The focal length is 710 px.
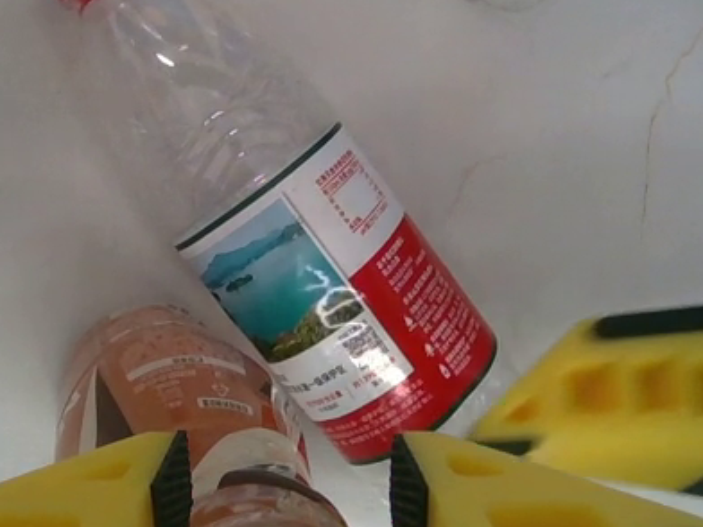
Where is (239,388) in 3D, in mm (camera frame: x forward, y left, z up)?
(179, 28, -31)

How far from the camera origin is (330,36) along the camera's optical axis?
11.04 inches

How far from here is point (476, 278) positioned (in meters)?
0.30

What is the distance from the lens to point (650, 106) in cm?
36.4

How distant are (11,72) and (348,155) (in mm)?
117

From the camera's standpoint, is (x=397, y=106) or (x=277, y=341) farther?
(x=397, y=106)

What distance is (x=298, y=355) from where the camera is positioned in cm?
21.6

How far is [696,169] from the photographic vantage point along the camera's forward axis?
0.38 metres

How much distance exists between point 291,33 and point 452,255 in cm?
11.2

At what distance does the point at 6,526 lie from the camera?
0.07 m

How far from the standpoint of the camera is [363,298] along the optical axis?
0.696 ft

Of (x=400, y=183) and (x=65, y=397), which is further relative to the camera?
(x=400, y=183)

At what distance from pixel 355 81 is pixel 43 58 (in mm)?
121

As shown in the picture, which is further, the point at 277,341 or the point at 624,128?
the point at 624,128

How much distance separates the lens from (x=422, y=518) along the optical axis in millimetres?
79

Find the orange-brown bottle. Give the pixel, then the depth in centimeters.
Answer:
[173,375], 17.7 centimeters

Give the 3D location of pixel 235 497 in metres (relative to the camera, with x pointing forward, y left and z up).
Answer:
(0.119, 0.019, -0.039)

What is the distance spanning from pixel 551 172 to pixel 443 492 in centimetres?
27.4

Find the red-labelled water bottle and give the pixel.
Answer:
(295,260)
